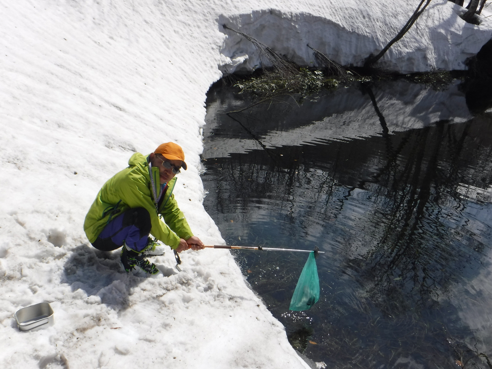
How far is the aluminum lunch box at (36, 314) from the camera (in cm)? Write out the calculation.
Edges: (16, 322), (53, 312)
Physical size ~ 28.8 cm
Size in the image = sqrt((53 - 16)**2 + (322 - 312)**2) = 38 px
Focal length ~ 380 px
Depth = focal length * physical size / size in the image = 380 * 28.8 / 38 = 288.0 cm
